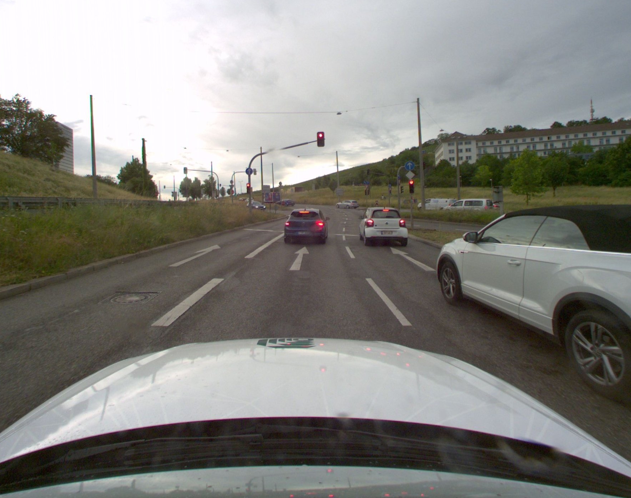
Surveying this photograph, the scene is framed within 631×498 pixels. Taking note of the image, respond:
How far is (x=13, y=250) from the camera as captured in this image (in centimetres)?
714

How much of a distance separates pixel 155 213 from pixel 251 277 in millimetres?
8360

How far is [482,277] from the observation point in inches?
188

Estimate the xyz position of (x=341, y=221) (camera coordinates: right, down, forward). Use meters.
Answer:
(2.18, -2.51, 31.24)

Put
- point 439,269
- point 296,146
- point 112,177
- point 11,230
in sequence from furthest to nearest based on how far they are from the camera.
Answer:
point 112,177
point 296,146
point 11,230
point 439,269

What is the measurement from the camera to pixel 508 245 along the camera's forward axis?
425 centimetres

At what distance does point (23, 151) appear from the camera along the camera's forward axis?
4303 centimetres

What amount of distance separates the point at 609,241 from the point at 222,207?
73.9 feet

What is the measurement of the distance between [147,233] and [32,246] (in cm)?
483

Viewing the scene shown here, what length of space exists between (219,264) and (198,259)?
126 centimetres

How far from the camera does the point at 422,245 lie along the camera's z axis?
14048 millimetres

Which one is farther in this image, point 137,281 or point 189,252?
point 189,252

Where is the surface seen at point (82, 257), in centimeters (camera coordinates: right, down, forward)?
(-594, 22, 827)

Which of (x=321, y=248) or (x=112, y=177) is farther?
(x=112, y=177)

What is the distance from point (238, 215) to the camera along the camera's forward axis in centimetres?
2258

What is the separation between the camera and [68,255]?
7962mm

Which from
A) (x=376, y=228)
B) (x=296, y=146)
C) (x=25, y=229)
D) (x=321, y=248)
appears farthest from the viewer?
(x=296, y=146)

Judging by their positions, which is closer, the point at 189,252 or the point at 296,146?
the point at 189,252

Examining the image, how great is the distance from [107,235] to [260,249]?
4.93 metres

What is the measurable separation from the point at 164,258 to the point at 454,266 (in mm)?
8170

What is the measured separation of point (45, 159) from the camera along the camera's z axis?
42.9 m

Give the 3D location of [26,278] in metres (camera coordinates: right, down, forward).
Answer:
(-5.69, 0.59, 6.33)

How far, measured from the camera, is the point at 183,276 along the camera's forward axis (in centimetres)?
757
